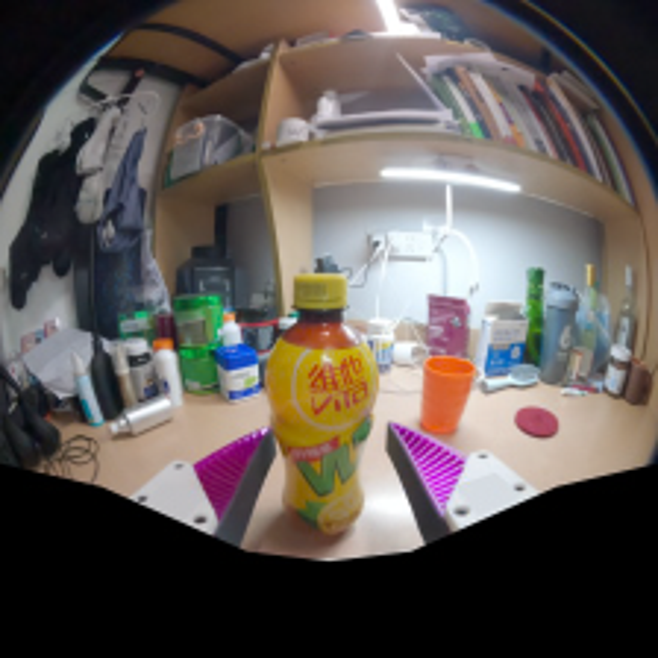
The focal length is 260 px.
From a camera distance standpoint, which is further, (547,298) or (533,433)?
(547,298)

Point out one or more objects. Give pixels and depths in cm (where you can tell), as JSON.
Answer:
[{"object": "yellow drink bottle", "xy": [324, 412], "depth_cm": 11.7}, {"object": "small red lid", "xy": [536, 421], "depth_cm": 28.6}, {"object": "orange cup", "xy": [447, 389], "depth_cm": 29.1}, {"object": "pale table", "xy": [559, 447]}]

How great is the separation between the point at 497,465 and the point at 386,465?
0.212 metres

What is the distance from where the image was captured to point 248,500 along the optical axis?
8.7 centimetres

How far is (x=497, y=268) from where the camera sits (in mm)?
632

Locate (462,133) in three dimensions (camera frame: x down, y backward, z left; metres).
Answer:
(-0.338, -0.298, -0.230)

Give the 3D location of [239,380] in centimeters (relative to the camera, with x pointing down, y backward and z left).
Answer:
(8.6, -39.5, 14.9)

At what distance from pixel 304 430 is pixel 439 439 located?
26.1cm

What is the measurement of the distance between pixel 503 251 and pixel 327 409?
768 mm

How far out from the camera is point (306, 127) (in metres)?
0.386

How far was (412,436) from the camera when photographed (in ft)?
0.401

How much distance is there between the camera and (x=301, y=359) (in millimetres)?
119

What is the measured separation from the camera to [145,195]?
0.452 meters

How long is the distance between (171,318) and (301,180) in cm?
45.6

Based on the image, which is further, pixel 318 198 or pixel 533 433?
pixel 318 198

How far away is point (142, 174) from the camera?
0.491 metres

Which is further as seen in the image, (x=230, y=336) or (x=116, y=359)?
(x=230, y=336)

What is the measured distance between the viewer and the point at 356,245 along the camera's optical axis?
2.496 feet
